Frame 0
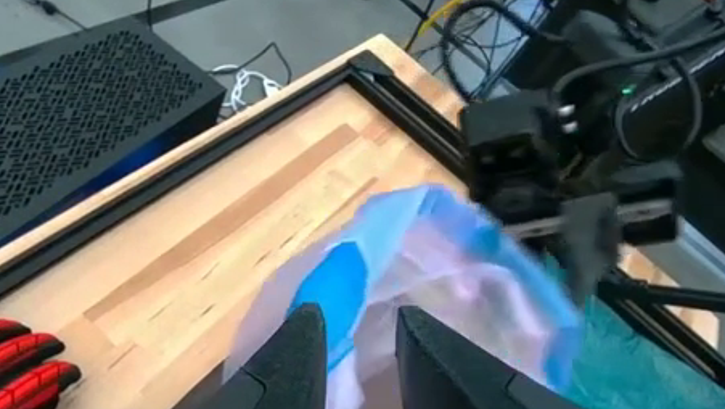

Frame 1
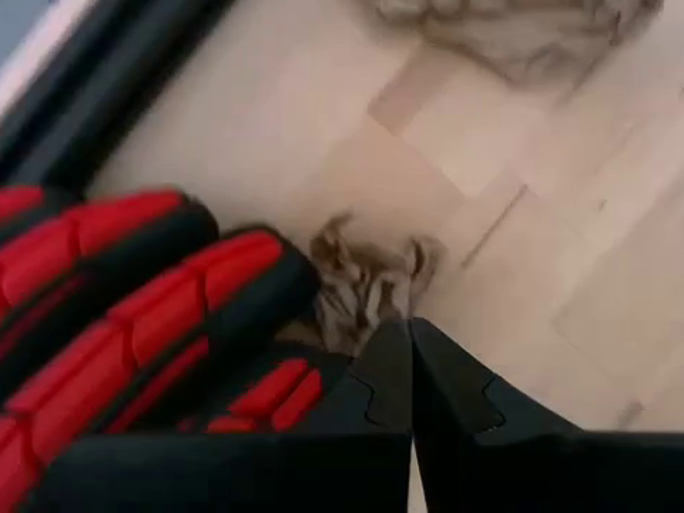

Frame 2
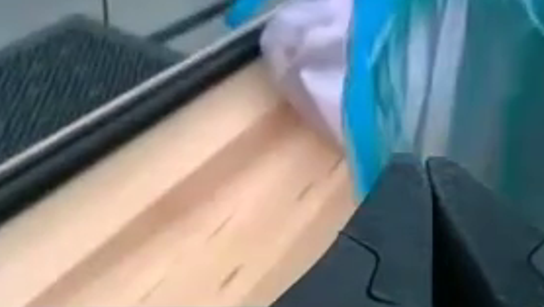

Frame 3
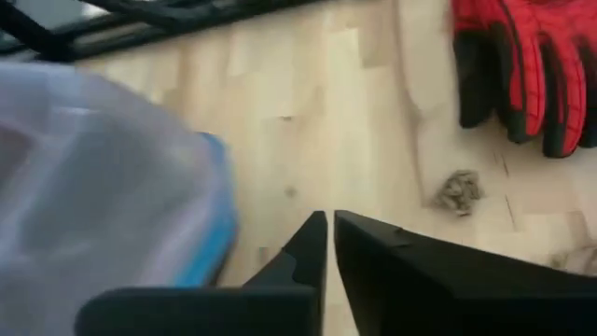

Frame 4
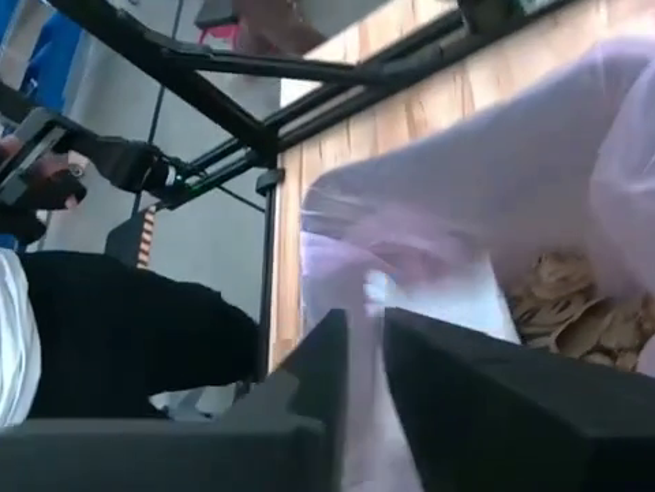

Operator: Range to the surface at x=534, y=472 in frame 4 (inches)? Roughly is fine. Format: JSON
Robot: {"answer_in": 2}
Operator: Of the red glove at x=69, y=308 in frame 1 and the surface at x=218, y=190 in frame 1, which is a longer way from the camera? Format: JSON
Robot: {"answer": "surface at x=218, y=190 in frame 1"}
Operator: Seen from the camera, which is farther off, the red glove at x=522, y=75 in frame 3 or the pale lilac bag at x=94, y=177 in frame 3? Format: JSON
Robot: {"answer": "red glove"}
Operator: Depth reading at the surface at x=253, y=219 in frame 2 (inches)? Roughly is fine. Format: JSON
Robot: {"answer_in": 17}
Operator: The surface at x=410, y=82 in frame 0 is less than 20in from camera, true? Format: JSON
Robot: {"answer": false}
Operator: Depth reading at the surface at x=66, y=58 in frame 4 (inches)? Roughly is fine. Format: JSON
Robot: {"answer_in": 146}
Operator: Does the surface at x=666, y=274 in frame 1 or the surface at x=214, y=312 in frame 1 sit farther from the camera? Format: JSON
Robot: {"answer": "surface at x=666, y=274 in frame 1"}
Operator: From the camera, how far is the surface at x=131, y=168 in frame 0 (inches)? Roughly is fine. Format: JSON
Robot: {"answer_in": 33}
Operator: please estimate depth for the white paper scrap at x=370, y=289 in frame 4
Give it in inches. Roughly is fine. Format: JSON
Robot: {"answer_in": 12}
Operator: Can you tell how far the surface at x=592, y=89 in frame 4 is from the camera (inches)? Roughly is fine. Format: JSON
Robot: {"answer_in": 9}
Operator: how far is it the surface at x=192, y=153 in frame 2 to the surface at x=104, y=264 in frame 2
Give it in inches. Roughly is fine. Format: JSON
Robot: {"answer_in": 4}
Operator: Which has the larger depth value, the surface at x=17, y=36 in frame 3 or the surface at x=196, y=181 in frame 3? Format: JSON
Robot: {"answer": "surface at x=17, y=36 in frame 3"}
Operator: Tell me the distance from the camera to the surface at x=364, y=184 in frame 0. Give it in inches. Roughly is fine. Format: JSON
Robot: {"answer_in": 28}
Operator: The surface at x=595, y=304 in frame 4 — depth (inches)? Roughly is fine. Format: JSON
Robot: {"answer_in": 13}
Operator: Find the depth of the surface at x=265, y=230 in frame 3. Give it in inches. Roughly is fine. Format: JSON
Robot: {"answer_in": 13}
